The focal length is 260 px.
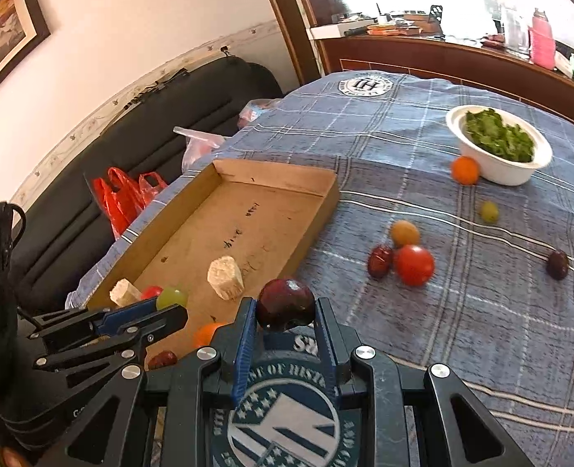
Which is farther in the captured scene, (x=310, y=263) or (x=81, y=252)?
(x=81, y=252)

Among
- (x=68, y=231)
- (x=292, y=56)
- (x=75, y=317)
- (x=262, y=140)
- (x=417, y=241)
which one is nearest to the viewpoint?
(x=75, y=317)

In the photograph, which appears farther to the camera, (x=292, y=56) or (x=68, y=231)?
(x=292, y=56)

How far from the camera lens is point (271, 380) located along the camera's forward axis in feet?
0.565

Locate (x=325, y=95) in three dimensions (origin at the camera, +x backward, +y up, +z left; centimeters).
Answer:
(-50.0, 30.5, -8.6)

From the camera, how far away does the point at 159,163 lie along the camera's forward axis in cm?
101.6

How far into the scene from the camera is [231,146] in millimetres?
435

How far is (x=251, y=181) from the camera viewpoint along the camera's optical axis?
348mm

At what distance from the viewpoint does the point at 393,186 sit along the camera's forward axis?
0.273 m

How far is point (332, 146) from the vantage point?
360 millimetres

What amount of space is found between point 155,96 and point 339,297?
1271 millimetres

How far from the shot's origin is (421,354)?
152mm

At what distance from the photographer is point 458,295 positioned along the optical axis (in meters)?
0.170

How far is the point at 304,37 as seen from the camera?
43.72 inches

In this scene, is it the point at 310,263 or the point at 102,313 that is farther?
the point at 310,263

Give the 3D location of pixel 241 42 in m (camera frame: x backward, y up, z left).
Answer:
(-1.170, 1.123, 0.263)

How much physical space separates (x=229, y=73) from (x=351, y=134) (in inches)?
39.44

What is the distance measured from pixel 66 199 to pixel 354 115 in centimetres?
122.3

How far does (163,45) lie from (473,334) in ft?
5.180

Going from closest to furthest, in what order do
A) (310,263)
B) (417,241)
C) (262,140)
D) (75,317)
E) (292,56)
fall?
(75,317) < (417,241) < (310,263) < (262,140) < (292,56)

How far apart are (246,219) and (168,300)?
15.5 centimetres

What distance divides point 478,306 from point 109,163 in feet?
4.153

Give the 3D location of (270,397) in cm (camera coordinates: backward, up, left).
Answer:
(-16.4, -12.3, 1.2)
